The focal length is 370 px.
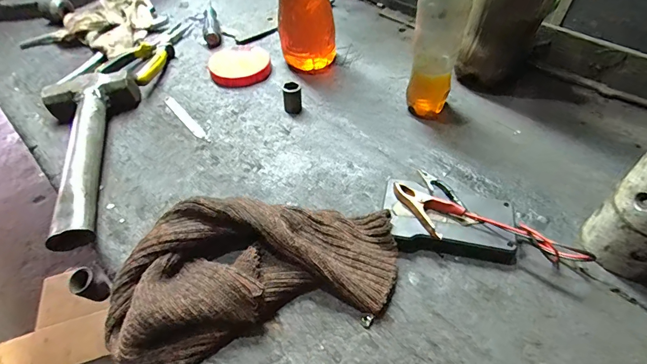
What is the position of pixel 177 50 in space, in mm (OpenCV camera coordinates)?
(-235, -211, 587)

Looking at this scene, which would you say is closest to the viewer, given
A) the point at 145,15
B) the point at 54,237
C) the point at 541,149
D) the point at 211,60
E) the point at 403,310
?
the point at 403,310

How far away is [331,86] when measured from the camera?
0.52 metres

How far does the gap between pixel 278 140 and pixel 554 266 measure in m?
0.31

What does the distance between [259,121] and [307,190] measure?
13.8cm

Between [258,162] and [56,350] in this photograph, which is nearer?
[258,162]

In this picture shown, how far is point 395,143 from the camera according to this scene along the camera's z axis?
1.415 feet

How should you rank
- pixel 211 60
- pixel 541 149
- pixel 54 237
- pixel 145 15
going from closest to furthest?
pixel 54 237 < pixel 541 149 < pixel 211 60 < pixel 145 15

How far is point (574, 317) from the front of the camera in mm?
287

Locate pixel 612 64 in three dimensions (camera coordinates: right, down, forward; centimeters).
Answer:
(37.4, -15.2, 47.2)

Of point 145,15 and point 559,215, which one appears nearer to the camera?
point 559,215

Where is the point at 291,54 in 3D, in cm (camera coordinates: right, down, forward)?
(-4.6, -18.6, 53.2)

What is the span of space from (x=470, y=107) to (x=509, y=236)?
0.21m

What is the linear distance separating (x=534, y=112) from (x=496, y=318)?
0.963 feet

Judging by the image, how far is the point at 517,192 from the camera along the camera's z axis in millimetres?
377

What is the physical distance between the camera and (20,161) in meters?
1.67

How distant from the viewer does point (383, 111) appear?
1.555 ft

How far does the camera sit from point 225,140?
1.483ft

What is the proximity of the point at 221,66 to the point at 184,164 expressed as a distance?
16.6 cm

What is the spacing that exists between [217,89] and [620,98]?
53.7 centimetres

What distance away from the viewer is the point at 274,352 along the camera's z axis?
0.937ft

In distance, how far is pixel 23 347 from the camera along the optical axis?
45.04 inches

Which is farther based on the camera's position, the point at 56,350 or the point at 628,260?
the point at 56,350
